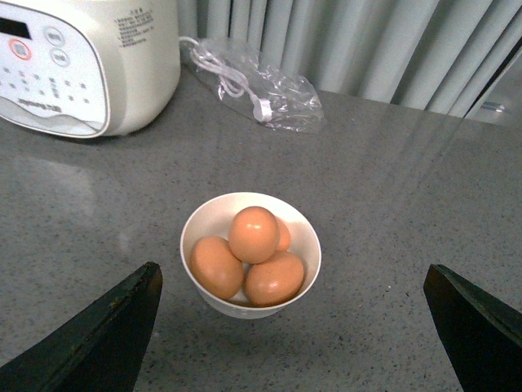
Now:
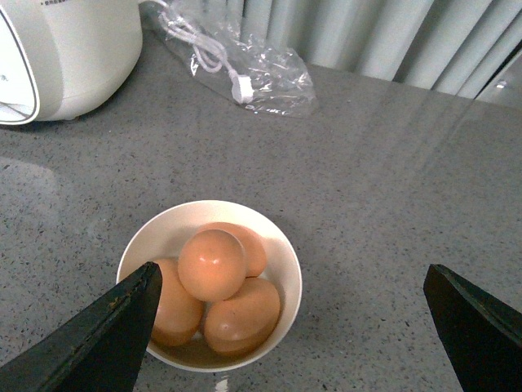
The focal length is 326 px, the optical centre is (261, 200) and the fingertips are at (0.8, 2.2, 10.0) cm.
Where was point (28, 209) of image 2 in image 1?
[99, 203]
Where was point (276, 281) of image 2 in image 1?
[300, 254]
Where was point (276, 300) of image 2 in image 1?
[300, 266]
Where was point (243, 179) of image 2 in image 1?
[267, 181]
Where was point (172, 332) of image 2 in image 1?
[222, 284]
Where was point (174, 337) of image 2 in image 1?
[223, 288]
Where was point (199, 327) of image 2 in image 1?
[241, 285]
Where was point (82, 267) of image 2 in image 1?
[144, 246]
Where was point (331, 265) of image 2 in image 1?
[342, 249]
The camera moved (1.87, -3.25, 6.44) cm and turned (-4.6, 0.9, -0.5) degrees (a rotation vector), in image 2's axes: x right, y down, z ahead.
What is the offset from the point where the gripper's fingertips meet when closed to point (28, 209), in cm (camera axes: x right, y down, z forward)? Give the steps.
In image 1: (99, 203)
Lens distortion: small
Corrected for the turn = (99, 203) rotated by (4.6, -0.9, 0.5) degrees = (92, 175)
Disparity in x = 92 - 28 = 64 px
Pixels from centre = 92 - 261 = -169 px
Depth = (focal length * move right - pixels from centre * move ahead) / disparity = (326 * 1.87 - (-169) * 6.44) / 64 = (609.62 - (-1088.36)) / 64 = 1697.98 / 64 = 26.5 cm
Right of the camera ~ -19.2 cm
Down from the camera ~ 0.7 cm
From the fingertips = (right, down, depth) - fingertips = (-19.2, 0.7, 26.5) - (0.8, 2.2, 10.0) = (-20.0, -1.5, 16.5) cm
Between the fingers? no
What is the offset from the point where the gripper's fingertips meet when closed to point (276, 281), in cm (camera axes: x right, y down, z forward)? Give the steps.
In image 1: (300, 254)
Lens distortion: small
Corrected for the turn = (300, 254) rotated by (4.6, -0.9, 0.5) degrees = (294, 228)
Disparity in y = 228 - 281 = -53 px
Pixels from centre = 228 - 200 = 28 px
Depth = (focal length * move down - pixels from centre * move ahead) / disparity = (326 * (-3.25) - 28 * 6.44) / (-53) = (-1059.5 - 180.32) / (-53) = -1239.82 / (-53) = 23.4 cm
Right of the camera = (x - centre x) * depth / focal length = (276 - 261) * 23.4 / 326 = 1.1 cm
Down from the camera = (y - centre y) * depth / focal length = (281 - 200) * 23.4 / 326 = 5.8 cm
From the fingertips = (right, down, depth) - fingertips = (1.1, 5.8, 23.4) - (0.8, 2.2, 10.0) = (0.3, 3.6, 13.4) cm
Between the fingers? no
